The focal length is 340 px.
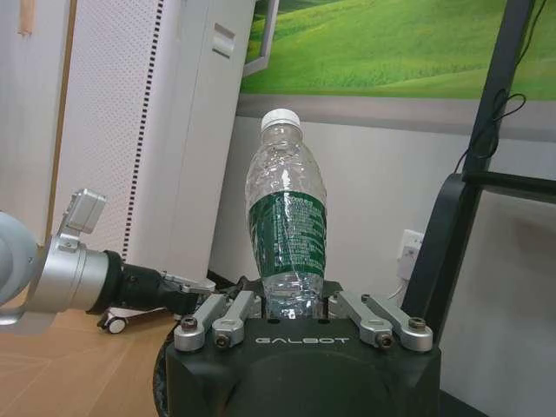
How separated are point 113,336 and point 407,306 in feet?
2.50

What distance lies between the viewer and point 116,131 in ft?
2.96

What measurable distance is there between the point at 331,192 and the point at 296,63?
44.9 cm

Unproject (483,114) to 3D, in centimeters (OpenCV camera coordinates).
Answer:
(42.2, -19.5, 66.9)

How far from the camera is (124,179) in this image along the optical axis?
871 mm

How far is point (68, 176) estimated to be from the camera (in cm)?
110.8

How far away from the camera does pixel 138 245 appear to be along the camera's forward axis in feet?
2.91

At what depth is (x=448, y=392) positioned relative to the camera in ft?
2.64

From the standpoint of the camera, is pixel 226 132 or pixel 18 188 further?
pixel 18 188

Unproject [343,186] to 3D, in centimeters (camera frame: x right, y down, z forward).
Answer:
(21.1, -7.6, 100.2)

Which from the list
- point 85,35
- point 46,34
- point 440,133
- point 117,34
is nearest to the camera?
point 440,133

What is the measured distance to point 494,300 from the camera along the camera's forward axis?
29.78 inches

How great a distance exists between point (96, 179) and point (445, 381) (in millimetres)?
1059

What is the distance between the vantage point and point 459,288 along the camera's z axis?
80.5 cm

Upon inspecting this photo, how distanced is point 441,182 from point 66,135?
1.15 metres

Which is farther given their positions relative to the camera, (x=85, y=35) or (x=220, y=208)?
(x=220, y=208)

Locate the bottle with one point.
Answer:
(287, 228)

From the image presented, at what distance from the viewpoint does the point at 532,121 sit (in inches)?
28.10
